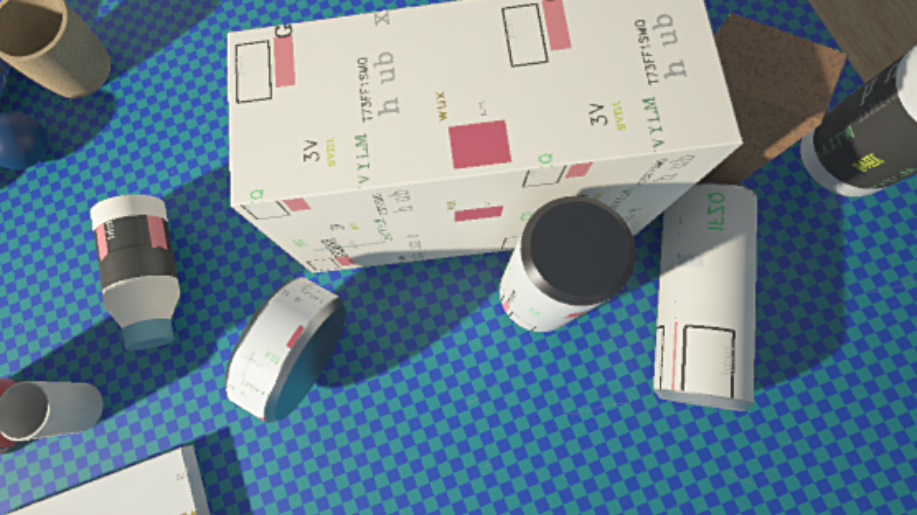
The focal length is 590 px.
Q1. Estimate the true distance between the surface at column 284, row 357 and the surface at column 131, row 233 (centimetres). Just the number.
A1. 15.0

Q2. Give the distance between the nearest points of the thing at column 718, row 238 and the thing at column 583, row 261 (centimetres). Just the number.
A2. 4.5

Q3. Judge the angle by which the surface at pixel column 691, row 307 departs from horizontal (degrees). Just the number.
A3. 37

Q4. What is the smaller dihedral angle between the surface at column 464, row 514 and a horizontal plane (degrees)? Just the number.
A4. 0

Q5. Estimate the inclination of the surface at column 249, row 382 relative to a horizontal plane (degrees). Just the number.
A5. 34

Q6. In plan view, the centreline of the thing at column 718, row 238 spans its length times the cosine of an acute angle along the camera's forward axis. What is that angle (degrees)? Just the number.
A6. 6

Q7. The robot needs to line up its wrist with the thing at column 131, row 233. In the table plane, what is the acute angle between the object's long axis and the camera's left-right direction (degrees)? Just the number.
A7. 73

